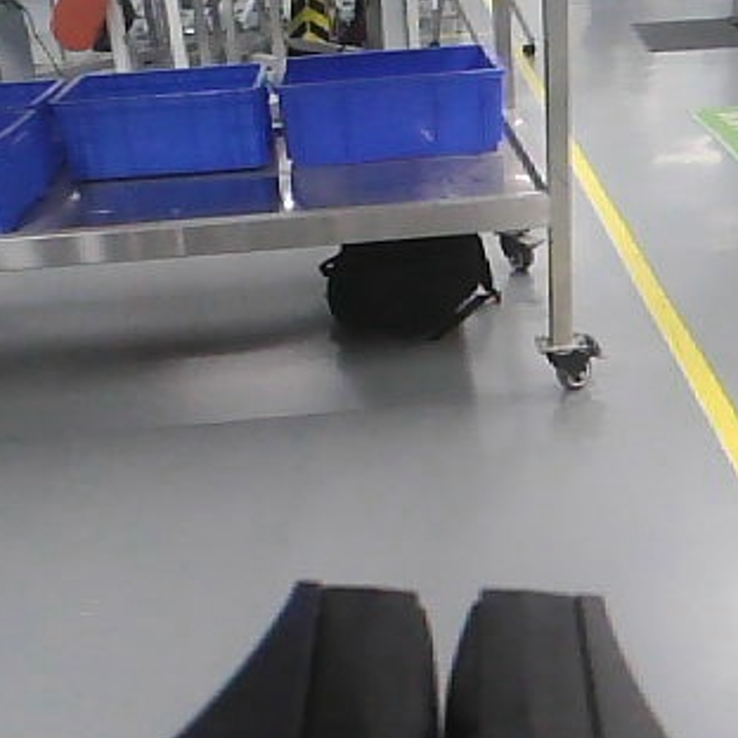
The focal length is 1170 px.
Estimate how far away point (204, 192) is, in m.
2.224
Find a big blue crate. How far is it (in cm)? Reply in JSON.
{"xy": [410, 100], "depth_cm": 232.2}
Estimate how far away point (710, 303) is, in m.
2.558
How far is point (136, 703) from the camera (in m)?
1.500
